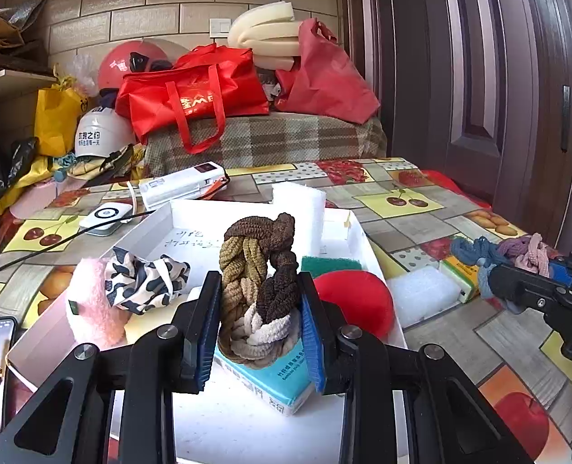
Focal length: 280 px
viewer distance to the white tray at (357, 232) (inches)	12
closer to viewer the teal tissue pack at (265, 384) vs the leopard-print scrunchie at (145, 280)	teal tissue pack
estimated depth of pixel (255, 122) (inches)	28
camera range to the red soft ball at (356, 298) (inches)	6
sensor-to-pixel (43, 104) distance (inches)	20
measured depth of pixel (263, 439) (inches)	5
depth at pixel (274, 397) (inches)	5
pixel (331, 226) depth value (inches)	14
